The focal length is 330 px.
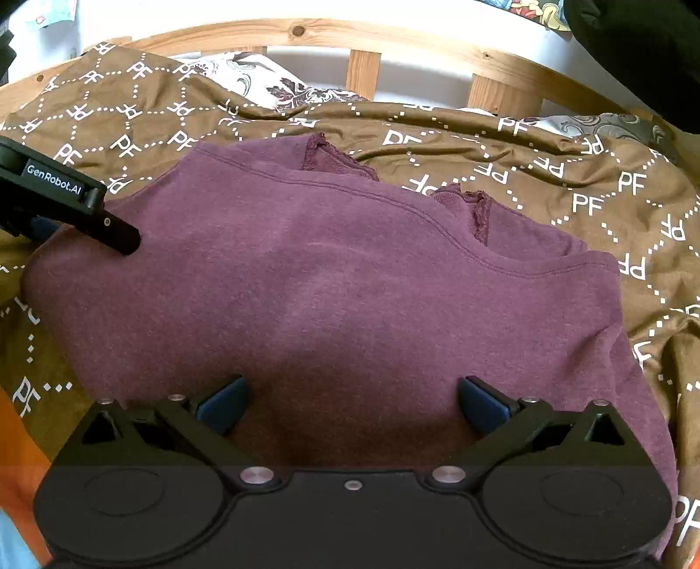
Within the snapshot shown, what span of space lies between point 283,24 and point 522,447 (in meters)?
0.572

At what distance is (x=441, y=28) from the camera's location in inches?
14.85

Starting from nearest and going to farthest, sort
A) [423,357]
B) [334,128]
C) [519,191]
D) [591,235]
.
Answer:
[423,357] < [591,235] < [519,191] < [334,128]

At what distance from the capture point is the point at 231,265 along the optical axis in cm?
15.2

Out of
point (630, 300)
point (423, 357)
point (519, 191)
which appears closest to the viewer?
point (423, 357)

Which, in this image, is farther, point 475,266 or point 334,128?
point 334,128

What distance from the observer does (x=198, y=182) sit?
241 mm

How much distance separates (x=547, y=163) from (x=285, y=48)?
1.398 feet

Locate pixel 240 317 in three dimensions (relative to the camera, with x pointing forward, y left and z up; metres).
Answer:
(0.140, 0.050, -0.007)

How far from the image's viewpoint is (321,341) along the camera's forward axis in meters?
0.137

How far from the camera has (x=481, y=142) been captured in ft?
0.927

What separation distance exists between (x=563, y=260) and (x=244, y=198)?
23.7 cm

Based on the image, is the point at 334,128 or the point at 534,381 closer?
the point at 534,381

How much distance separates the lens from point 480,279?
18.3 cm

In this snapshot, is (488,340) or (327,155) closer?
(488,340)

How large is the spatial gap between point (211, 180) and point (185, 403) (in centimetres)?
21.7

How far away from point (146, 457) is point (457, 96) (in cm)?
55.8

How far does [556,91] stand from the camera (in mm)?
360

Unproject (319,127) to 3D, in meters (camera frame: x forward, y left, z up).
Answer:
(0.293, 0.035, 0.174)

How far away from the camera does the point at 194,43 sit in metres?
0.379

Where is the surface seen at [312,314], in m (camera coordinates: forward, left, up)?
(0.143, 0.018, -0.006)

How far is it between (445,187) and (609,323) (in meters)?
0.172

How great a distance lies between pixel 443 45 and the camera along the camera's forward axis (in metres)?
0.359
